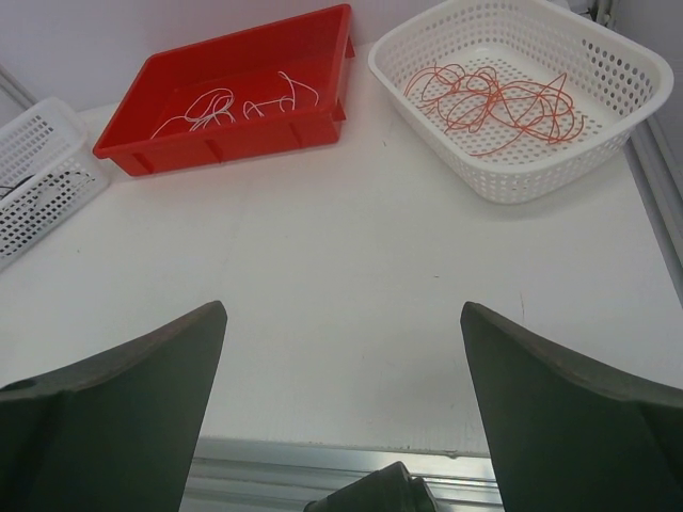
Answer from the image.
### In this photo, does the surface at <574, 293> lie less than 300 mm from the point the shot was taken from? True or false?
false

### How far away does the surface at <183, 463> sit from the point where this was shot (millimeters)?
111 mm

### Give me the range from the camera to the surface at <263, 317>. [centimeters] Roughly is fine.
51 cm

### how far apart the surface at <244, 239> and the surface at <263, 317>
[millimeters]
136 mm

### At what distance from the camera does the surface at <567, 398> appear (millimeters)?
78 mm

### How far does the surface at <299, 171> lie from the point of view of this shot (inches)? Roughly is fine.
25 in

